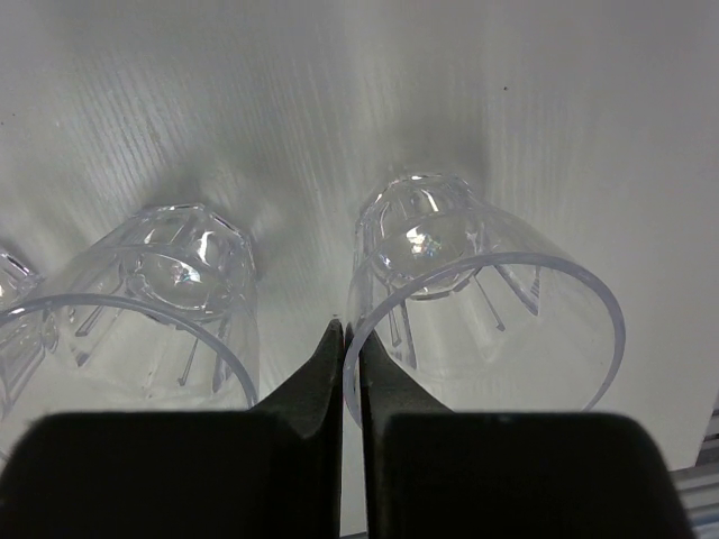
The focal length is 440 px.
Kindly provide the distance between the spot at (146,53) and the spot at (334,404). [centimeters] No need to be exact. Just about 15 centimeters.
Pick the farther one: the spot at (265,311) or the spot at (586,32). The spot at (265,311) is the farther one.
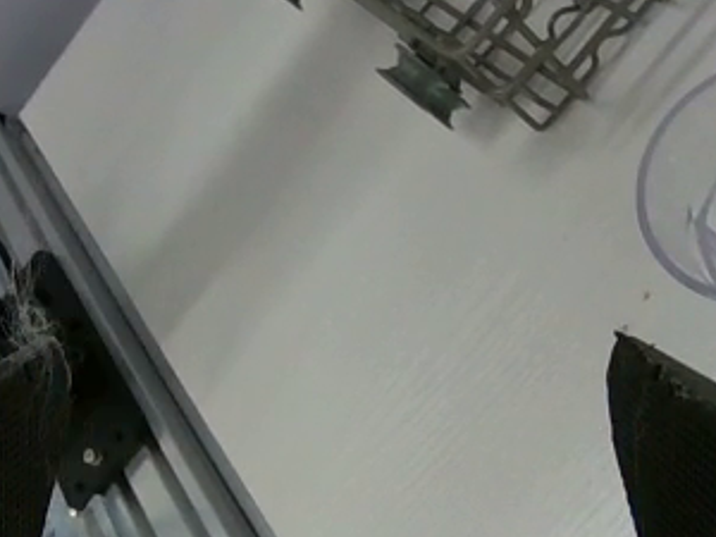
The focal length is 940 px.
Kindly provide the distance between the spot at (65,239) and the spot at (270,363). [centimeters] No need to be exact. Just about 24 centimeters.
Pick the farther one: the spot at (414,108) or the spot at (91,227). The spot at (91,227) is the farther one.
